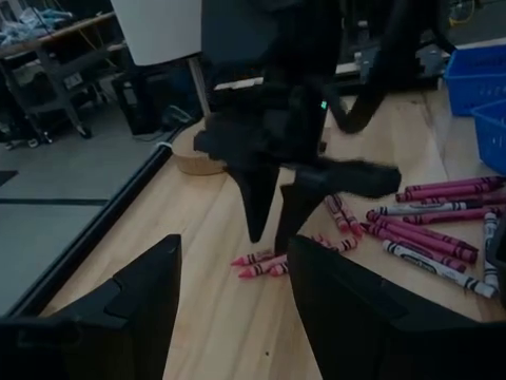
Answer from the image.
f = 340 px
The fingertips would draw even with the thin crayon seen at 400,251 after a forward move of 16.0 cm.
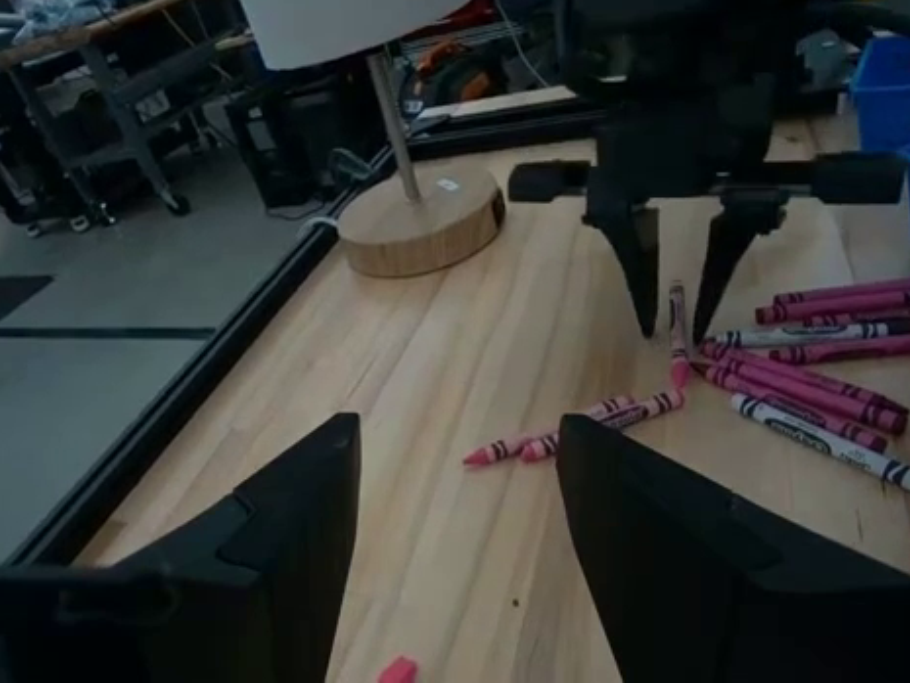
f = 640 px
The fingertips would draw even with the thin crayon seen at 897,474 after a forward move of 11.8 cm.
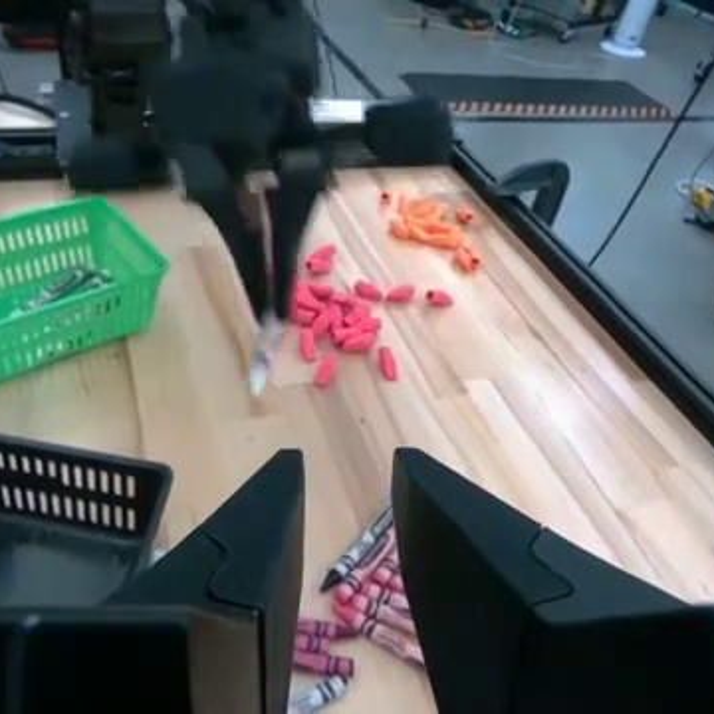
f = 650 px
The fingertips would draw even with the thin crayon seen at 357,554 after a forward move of 19.9 cm.
